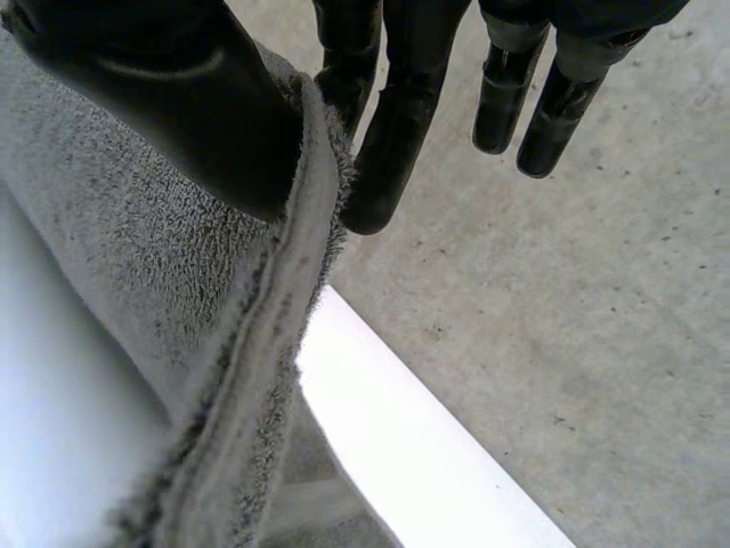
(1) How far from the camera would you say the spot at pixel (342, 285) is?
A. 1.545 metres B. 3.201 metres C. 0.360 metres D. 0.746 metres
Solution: D
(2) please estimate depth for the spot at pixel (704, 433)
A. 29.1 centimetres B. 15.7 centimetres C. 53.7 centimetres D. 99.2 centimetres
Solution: C
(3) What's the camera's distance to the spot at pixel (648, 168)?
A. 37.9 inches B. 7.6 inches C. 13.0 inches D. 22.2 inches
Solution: D
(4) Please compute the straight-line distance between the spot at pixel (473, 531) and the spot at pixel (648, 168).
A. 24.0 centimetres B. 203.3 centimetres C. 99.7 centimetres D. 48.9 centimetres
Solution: D
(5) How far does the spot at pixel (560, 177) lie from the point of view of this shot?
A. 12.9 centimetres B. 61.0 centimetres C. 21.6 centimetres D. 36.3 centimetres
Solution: B
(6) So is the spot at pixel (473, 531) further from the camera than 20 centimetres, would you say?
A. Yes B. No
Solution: A
